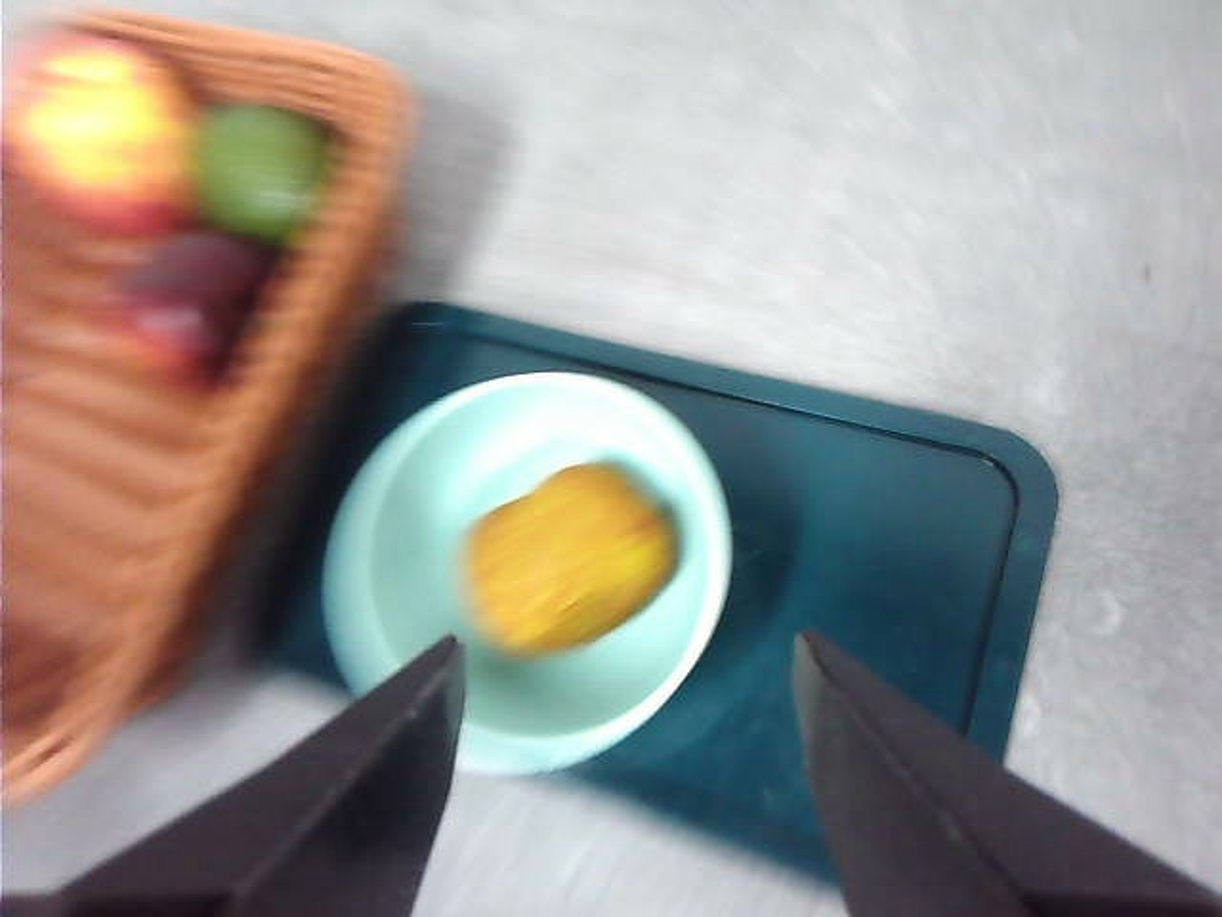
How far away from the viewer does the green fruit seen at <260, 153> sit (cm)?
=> The green fruit seen at <260, 153> sits about 32.5 cm away.
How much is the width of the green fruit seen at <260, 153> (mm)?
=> The green fruit seen at <260, 153>: about 51 mm.
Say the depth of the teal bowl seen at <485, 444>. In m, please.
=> 0.309 m or so.
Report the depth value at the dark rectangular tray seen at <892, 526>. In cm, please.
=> Close to 29.8 cm.
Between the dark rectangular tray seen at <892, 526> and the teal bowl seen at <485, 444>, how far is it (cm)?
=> I'd say 14.6 cm.
